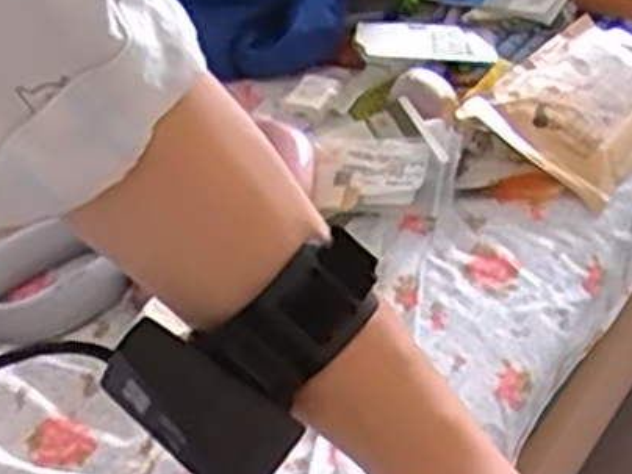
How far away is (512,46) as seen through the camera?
3.962 ft

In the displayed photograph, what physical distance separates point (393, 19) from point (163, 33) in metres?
0.89

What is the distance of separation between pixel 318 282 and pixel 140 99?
3.50 inches

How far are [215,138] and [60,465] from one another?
0.54m

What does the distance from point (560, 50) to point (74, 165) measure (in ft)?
2.90

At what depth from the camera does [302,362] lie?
0.39 m

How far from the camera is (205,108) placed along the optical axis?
0.38 metres

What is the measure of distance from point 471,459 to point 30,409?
0.59 meters

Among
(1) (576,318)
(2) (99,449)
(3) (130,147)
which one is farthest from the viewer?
(1) (576,318)

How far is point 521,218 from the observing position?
1026 millimetres

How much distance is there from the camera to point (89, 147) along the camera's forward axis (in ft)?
1.19

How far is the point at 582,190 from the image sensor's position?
3.403 ft

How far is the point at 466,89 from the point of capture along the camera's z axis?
3.789ft

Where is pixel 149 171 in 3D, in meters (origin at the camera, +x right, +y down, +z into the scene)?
(-0.056, -0.023, 0.385)

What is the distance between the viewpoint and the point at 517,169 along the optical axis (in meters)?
1.06

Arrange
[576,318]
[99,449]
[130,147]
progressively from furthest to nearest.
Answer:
[576,318], [99,449], [130,147]

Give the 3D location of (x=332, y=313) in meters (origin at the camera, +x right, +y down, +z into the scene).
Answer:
(0.007, 0.028, 0.388)

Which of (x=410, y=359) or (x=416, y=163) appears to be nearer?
(x=410, y=359)

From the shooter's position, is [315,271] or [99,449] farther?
[99,449]

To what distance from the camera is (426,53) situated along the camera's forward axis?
1193 millimetres

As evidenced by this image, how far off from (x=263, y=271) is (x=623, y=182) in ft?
2.47

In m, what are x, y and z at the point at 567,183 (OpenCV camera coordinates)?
(0.251, -0.054, 1.040)

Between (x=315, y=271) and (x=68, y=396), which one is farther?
(x=68, y=396)
